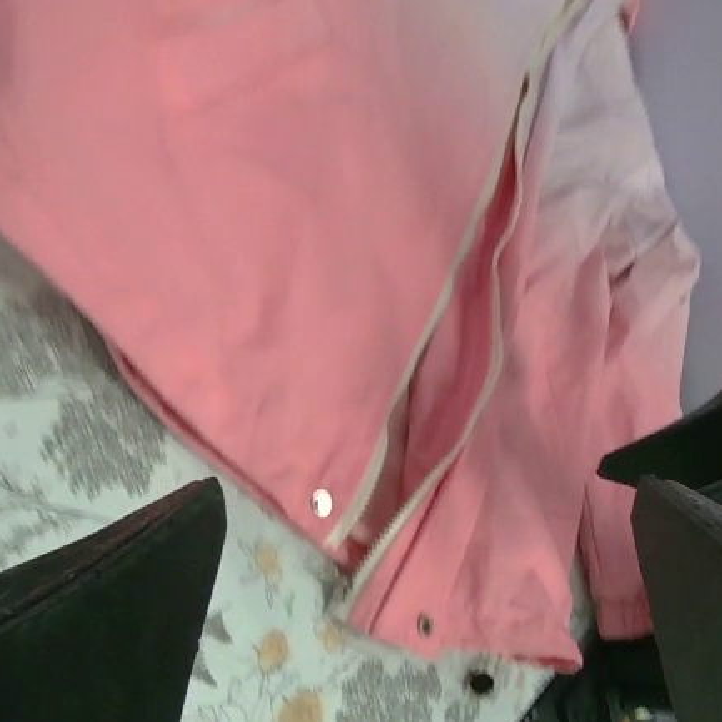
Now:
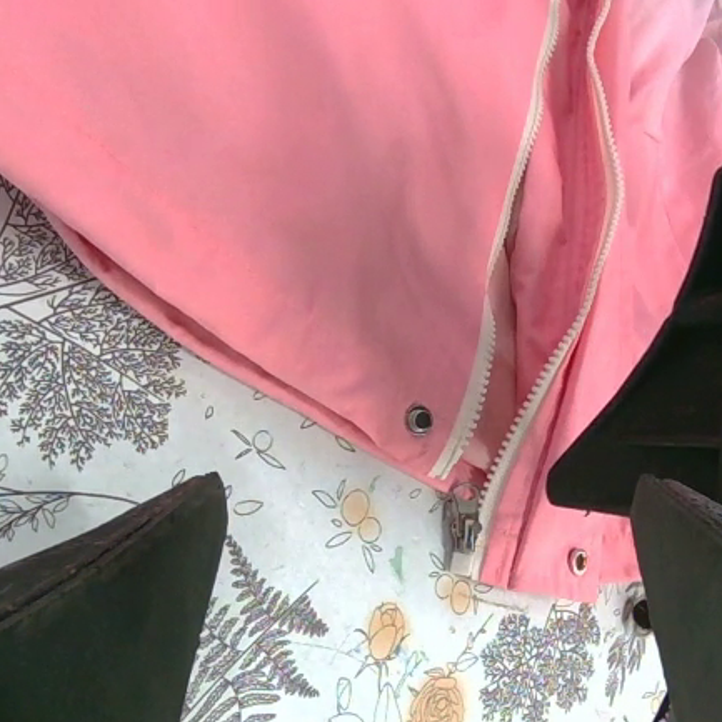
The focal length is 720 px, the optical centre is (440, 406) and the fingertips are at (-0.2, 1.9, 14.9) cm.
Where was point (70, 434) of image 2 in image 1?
[89, 477]
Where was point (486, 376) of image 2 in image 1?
[375, 479]
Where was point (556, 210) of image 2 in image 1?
[452, 370]
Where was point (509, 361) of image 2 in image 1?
[396, 471]
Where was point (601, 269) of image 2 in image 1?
[476, 415]
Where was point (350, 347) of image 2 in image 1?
[281, 447]
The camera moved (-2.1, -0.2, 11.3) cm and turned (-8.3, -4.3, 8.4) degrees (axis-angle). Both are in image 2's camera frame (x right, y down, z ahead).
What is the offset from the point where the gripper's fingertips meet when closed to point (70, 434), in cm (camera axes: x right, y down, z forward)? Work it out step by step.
In image 1: (89, 477)
Lens distortion: small
Without the rotation = (89, 477) rotated by (8.3, 4.3, -8.4) degrees = (162, 417)
Parallax in x = 162 - 70 = 92 px
Pixels from centre = 162 - 440 = -278 px
Depth = (focal length * move right - pixels from centre * move ahead) / parallax = (720 * (-2.1) - (-278) * 11.3) / 92 = (-1512 - (-3141.4)) / 92 = 1629.4 / 92 = 17.7 cm
Right of the camera = (x - centre x) * depth / focal length = (70 - 440) * 17.7 / 720 = -9.1 cm
Down from the camera = (y - centre y) * depth / focal length = (434 - 406) * 17.7 / 720 = 0.7 cm
From the fingertips = (right, down, depth) - fingertips = (-9.1, 0.7, 17.7) - (-0.2, 1.9, 14.9) = (-8.9, -1.2, 2.8) cm
Is that point where the fingertips would close? no
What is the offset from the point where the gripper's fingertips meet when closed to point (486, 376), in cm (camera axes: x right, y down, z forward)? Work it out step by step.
In image 1: (375, 479)
Lens distortion: small
Without the rotation = (375, 479) rotated by (8.3, 4.3, -8.4) degrees = (433, 379)
Parallax in x = 433 - 486 = -53 px
Pixels from centre = 433 - 440 = -7 px
Depth = (focal length * move right - pixels from centre * move ahead) / parallax = (720 * (-2.1) - (-7) * 11.3) / (-53) = (-1512 - (-79.1)) / (-53) = -1432.9 / (-53) = 27.0 cm
Right of the camera = (x - centre x) * depth / focal length = (486 - 440) * 27.0 / 720 = 1.7 cm
Down from the camera = (y - centre y) * depth / focal length = (376 - 406) * 27.0 / 720 = -1.1 cm
From the fingertips = (right, down, depth) - fingertips = (1.7, -1.1, 27.0) - (-0.2, 1.9, 14.9) = (1.9, -3.0, 12.1) cm
Is that point where the fingertips would close? no
